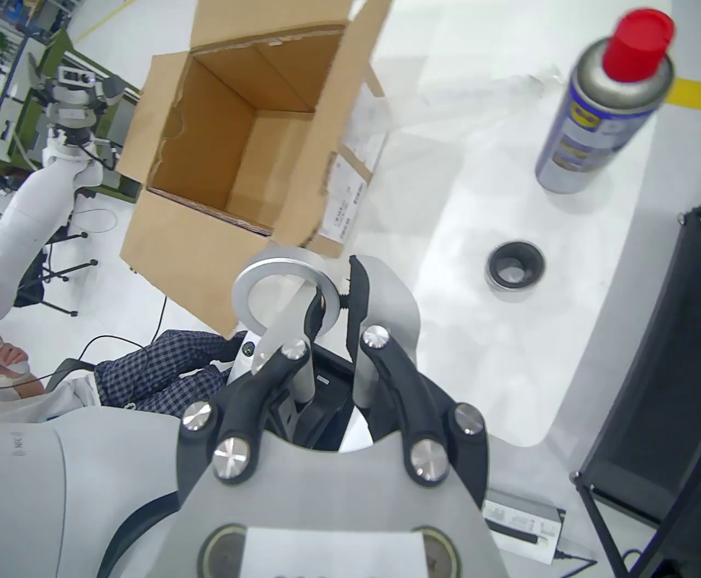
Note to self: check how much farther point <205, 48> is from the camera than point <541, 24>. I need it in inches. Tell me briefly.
Estimated 2.6 in.
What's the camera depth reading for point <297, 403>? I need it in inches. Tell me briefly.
It's 3.4 in away.
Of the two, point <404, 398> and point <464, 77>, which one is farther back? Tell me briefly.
That's point <464, 77>.
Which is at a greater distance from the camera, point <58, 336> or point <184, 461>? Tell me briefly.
That's point <58, 336>.
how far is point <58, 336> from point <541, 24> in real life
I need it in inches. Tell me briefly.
Close to 136.1 in.
